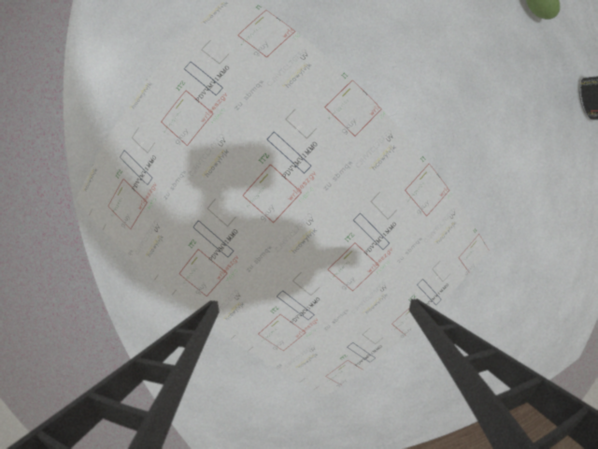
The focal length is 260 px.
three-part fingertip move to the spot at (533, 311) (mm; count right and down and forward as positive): 281, 99, 99
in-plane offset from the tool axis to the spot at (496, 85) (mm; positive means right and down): 160, -133
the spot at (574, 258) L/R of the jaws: right
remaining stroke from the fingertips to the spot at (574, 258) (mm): 99
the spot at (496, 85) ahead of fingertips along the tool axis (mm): 88
